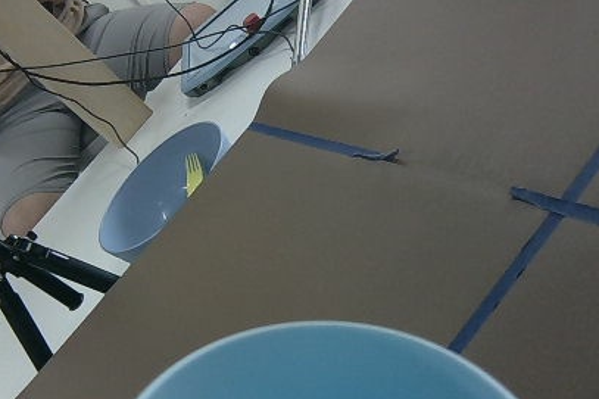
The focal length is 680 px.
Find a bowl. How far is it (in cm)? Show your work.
Position in the image: (149, 198)
Endpoints: (106, 251), (210, 122)
Size in pixels = sqrt((210 - 106)**2 + (251 - 122)**2) = 166 px
True size ~ 19.6 cm
Depth = focal length * true size / size in pixels = 680 * 19.6 / 166 = 80.3 cm
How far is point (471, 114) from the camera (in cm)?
49.5
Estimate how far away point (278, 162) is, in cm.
63.3
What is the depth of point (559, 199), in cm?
39.5
